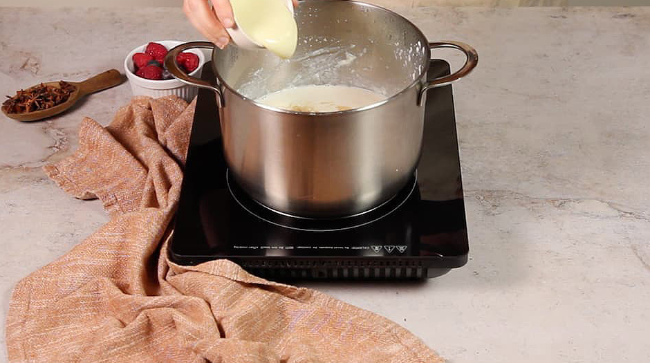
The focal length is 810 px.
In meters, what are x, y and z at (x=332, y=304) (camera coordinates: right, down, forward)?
(0.01, 0.14, 0.92)

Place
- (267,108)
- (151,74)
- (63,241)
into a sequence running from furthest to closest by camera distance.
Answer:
(151,74) → (63,241) → (267,108)

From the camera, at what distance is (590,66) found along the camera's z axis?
133 cm

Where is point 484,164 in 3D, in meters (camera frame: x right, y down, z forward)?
(0.22, -0.02, 1.14)

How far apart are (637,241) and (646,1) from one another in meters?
1.59

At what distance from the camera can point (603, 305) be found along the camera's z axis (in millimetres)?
931

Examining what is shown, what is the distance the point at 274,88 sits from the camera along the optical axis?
46.2 inches

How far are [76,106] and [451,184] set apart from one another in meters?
0.61

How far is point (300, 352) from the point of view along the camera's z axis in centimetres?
86

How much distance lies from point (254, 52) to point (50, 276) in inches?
15.5

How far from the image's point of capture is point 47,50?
1.38 metres

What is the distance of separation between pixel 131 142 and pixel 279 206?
31cm

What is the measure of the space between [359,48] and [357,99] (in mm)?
71

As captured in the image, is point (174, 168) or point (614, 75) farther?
point (614, 75)

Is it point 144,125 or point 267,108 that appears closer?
point 267,108

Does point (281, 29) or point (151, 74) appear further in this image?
point (151, 74)

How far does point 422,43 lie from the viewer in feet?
3.13

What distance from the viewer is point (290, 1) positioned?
946 millimetres

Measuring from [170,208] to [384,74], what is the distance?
353mm

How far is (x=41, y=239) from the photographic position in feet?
3.36

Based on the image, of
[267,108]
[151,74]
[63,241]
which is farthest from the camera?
[151,74]

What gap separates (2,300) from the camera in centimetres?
94

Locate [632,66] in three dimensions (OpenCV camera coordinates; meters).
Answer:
(0.50, -0.19, 1.33)
